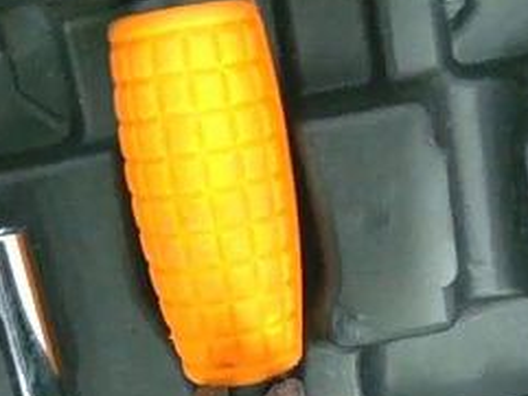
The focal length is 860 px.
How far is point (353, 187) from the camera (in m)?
0.139
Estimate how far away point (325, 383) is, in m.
0.150
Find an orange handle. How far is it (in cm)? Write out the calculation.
Location: (204, 143)
Edge pixels: (182, 5), (242, 383)
Apparent size = √((242 - 182)² + (383 - 5)²) = 383 px
Real size ≈ 6.0 cm
Depth = focal length · real size / apparent size = 860 · 6.0 / 383 = 13.5 cm
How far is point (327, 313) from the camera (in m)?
0.145
